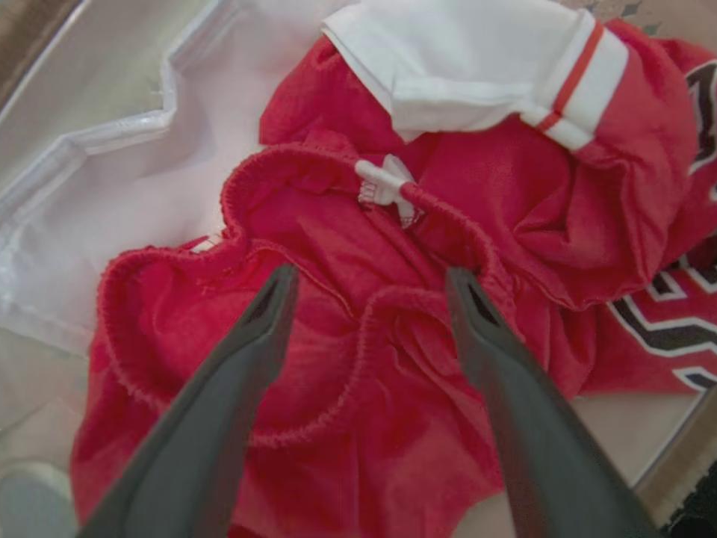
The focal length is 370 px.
est. distance the white liner seen at (107, 187) to the gathered red waistband seen at (302, 246)	7.7cm
camera depth of the gathered red waistband seen at (302, 246)	15.5cm
the white liner seen at (107, 187) camera range	13.3cm
depth of the surface at (668, 474)	11.8cm
spatial distance the surface at (567, 196) to the surface at (646, 344)	5.9cm
d(the surface at (339, 171), the surface at (693, 167))	12.1cm
viewer distance to the surface at (567, 196)	11.9cm
